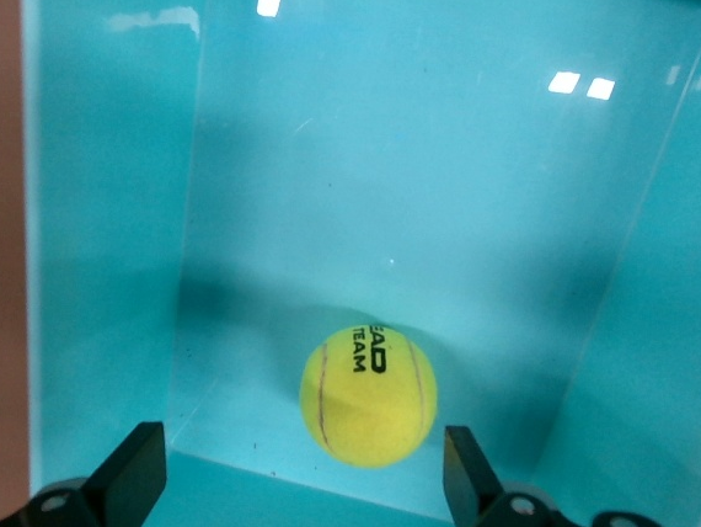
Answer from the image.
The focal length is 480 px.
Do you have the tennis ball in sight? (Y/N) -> Y.
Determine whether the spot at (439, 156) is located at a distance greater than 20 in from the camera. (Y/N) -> N.
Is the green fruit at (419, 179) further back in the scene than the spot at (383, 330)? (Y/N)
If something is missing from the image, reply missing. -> missing
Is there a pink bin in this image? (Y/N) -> N.
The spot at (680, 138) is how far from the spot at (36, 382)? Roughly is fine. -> 11 in.
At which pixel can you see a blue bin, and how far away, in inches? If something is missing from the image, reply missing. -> (103, 212), 7 in
